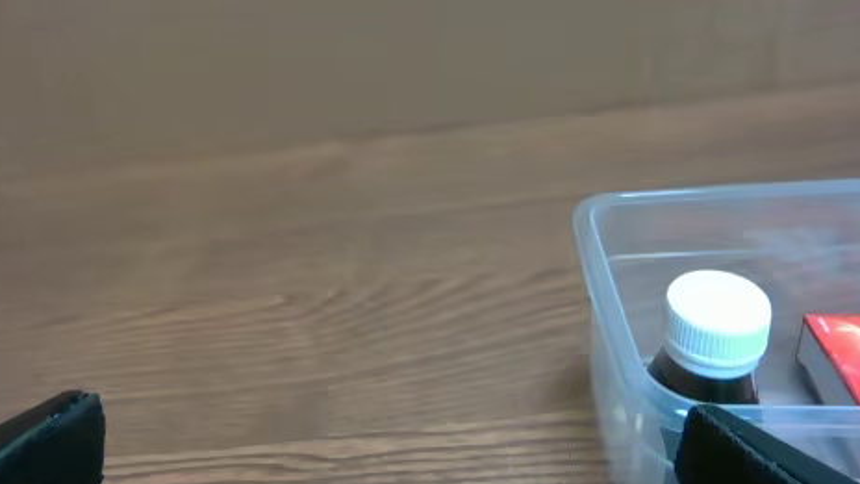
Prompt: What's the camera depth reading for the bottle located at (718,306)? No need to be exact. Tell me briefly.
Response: I'd say 18 cm.

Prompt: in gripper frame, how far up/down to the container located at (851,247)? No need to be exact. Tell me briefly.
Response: Move 6 cm down.

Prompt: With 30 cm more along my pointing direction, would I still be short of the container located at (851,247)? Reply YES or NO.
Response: NO

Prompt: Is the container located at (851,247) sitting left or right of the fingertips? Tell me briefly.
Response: Right, I think.

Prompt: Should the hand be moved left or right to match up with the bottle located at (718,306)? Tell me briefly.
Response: From what I can see, right.

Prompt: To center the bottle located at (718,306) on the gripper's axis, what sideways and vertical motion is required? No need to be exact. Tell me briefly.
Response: The gripper should go 10 cm right and 3 cm down.

